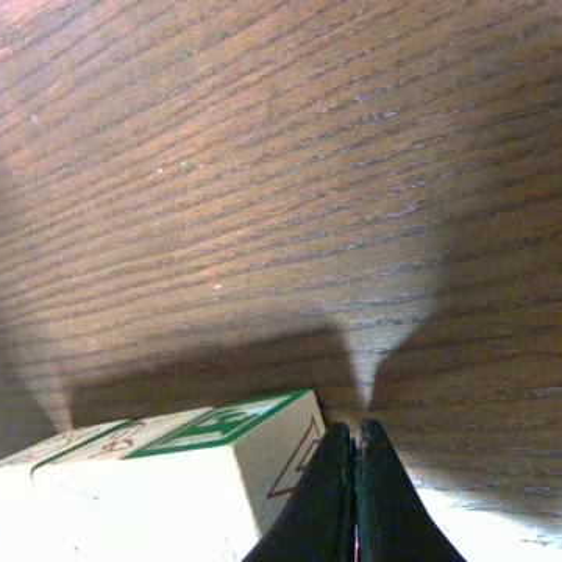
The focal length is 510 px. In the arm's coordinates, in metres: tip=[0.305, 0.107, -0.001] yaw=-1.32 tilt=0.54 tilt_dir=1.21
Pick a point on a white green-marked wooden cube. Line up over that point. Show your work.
White green-marked wooden cube: at (181, 501)
Where the gripper would land: (367, 442)
Offset right in the image ≈ -0.023 m
Offset up in the image ≈ -0.004 m
Image right, in the arm's axes = (cos(yaw), sin(yaw)) = (cos(-1.32), sin(-1.32)) = (0.248, -0.969)
Image up, in the arm's axes = (-sin(yaw), cos(yaw)) = (0.969, 0.248)
Move = offset right × image right + offset up × image up = -0.023 × (0.248, -0.969) + (-0.004) × (0.969, 0.248) = (-0.010, 0.021) m
Goal = tip + move = (0.305, 0.107) + (-0.010, 0.021) = (0.295, 0.128) m
Length of the move = √((-0.010)² + 0.021²) = 0.023 m
Lined up before the move (within 0.02 m)? 0.023 ≥ 0.02, so no
